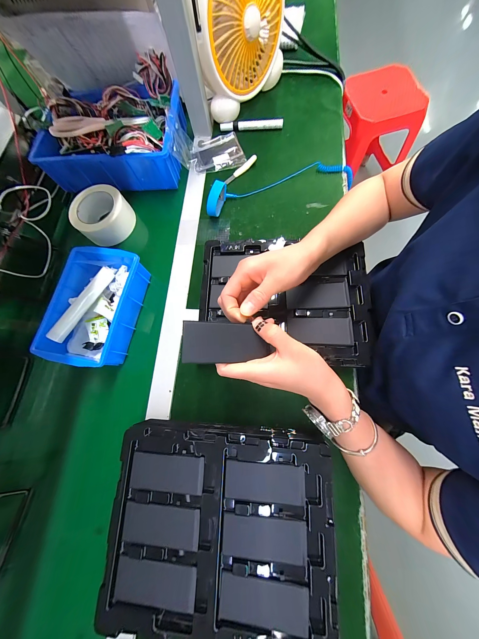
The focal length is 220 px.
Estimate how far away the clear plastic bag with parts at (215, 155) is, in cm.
48.3
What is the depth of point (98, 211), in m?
0.42
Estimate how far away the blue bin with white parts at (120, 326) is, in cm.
38.6
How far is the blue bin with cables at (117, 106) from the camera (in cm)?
45.8
